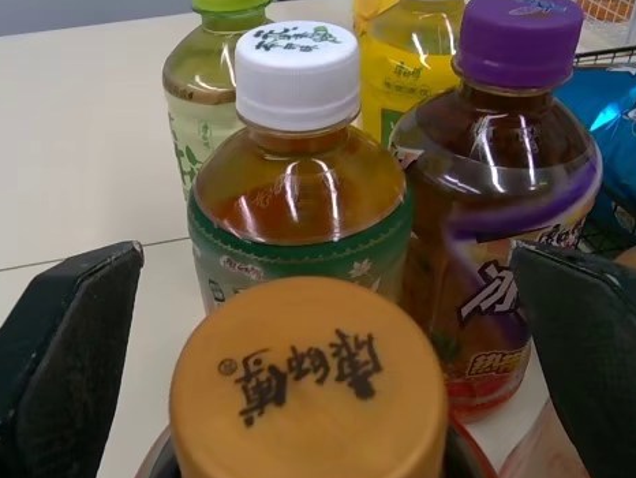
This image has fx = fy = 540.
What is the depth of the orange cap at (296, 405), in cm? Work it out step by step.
Actual span ≈ 3.1 cm
Opposite edges: (169, 405), (446, 405)
Apparent span = 446 − 169 = 277 px
Depth = focal length × actual span ÷ apparent span = 540 × 3.1 ÷ 277 = 6.0 cm
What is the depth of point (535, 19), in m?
0.131
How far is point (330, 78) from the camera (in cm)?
11.8
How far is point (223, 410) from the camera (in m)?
0.060
